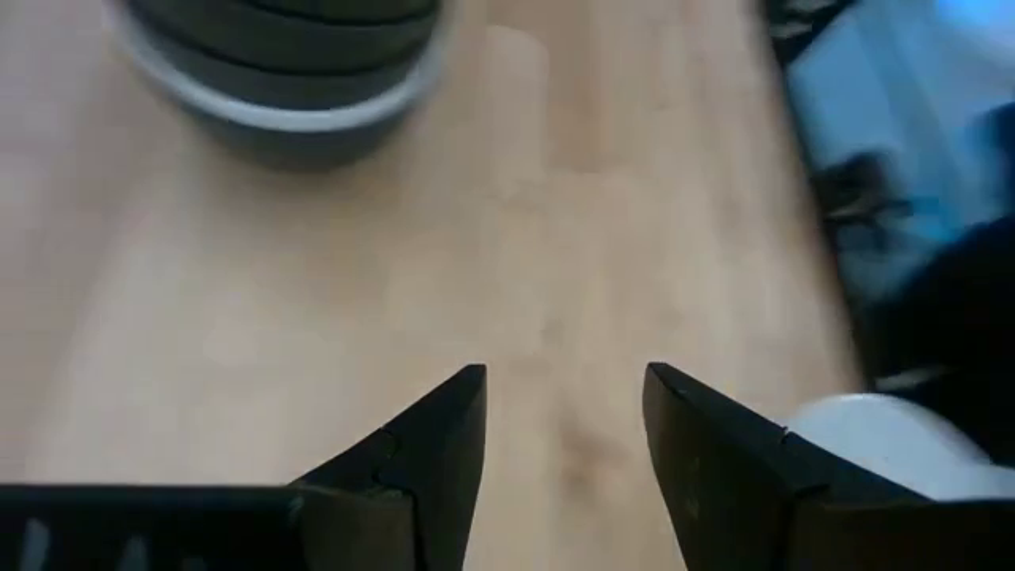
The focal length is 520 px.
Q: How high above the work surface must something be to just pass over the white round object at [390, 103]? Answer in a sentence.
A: Measured up from the work surface, the highest point of the white round object at [390, 103] is at 86 millimetres.
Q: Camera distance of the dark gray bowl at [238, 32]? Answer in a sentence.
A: As far as I can tell, the dark gray bowl at [238, 32] is 199 millimetres from the camera.
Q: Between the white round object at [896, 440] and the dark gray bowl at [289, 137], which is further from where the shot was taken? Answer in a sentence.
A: Ranking the dark gray bowl at [289, 137] and the white round object at [896, 440] by depth, the farther comes out as the white round object.
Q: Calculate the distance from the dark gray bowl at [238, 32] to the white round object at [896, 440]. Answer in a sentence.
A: A string stretched from the dark gray bowl at [238, 32] to the white round object at [896, 440] would measure 376 millimetres.
